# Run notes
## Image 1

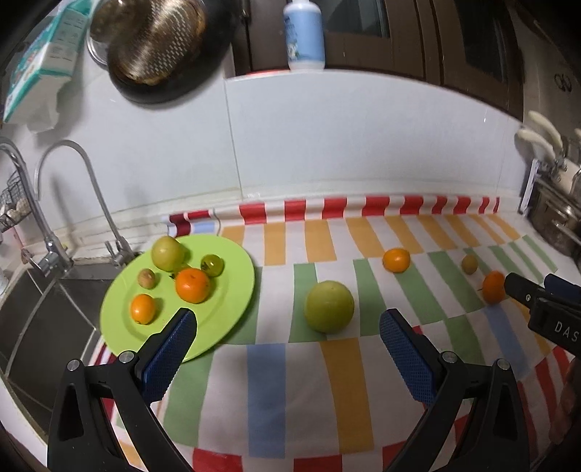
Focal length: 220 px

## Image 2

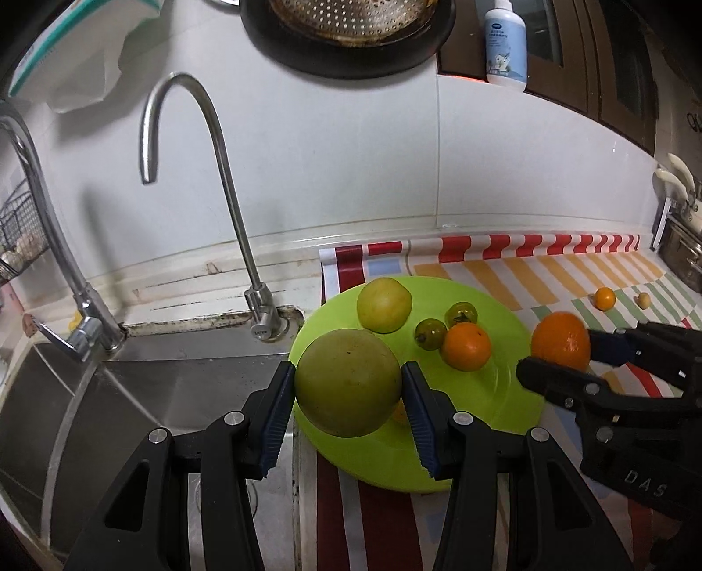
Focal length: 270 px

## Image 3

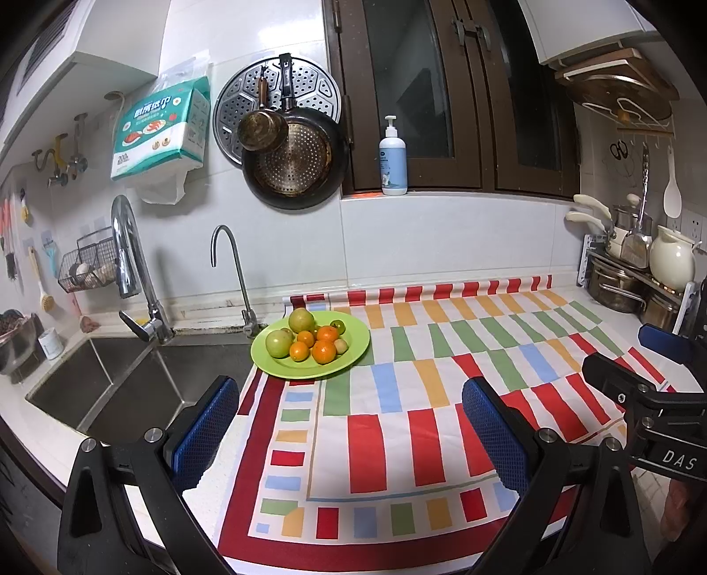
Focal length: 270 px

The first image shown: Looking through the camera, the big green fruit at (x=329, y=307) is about 0.187 m away.
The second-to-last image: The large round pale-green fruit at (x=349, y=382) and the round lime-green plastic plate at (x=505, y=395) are 0.154 m apart.
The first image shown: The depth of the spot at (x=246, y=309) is 0.235 m.
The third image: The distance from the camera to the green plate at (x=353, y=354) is 0.445 m.
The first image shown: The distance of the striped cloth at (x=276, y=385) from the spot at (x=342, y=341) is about 0.074 m.
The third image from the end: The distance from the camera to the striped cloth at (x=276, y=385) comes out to 0.164 m.
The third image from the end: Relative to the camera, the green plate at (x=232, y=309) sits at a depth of 0.217 m.
